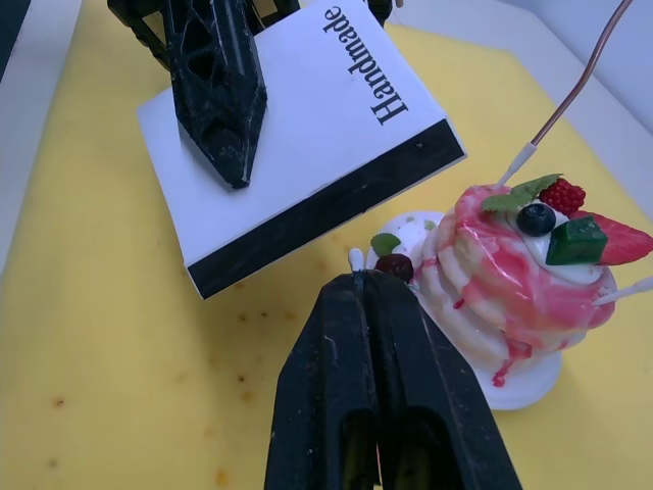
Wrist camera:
what depth is the point at (567, 257) at
(in centimeters) Answer in JSON. Answer: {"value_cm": 17.0}
The point at (30, 322): how much farther than the point at (264, 113)? (in centimeters) Answer in JSON. Answer: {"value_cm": 4.7}
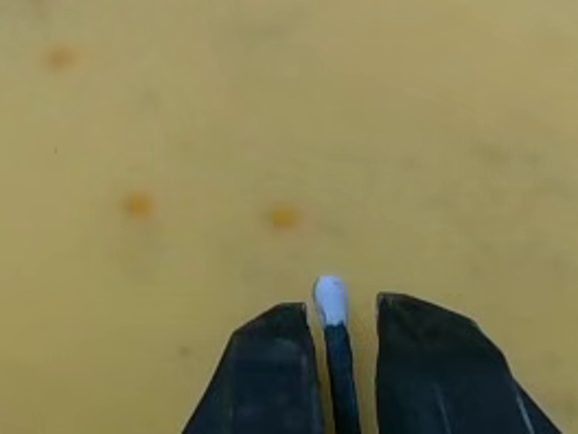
what depth is the point at (533, 97) at
(in centimeters) Answer in JSON. Answer: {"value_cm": 14.0}
The point at (528, 301): how much farther than the point at (445, 371)? (in centimeters) Answer in JSON. Answer: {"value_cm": 3.7}
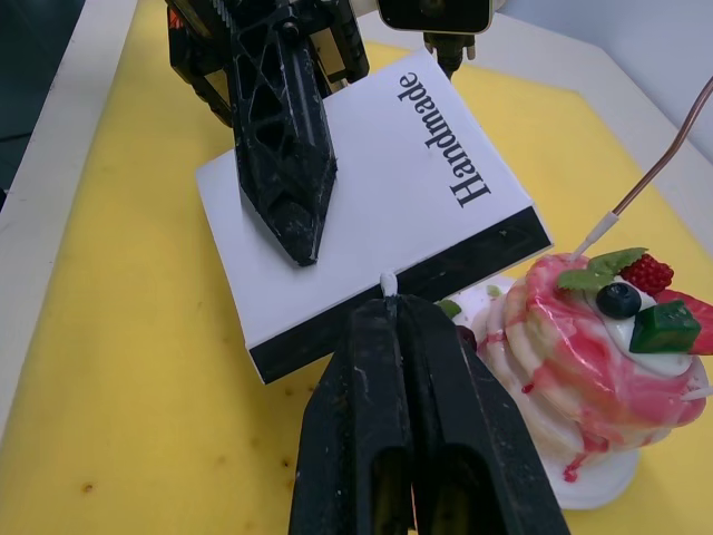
what depth is the point at (66, 308) at
(in centimeters) Answer in JSON. Answer: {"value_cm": 17.9}
The point at (458, 204): how much farther than the point at (341, 372)? (in centimeters) Answer in JSON. Answer: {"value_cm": 4.4}
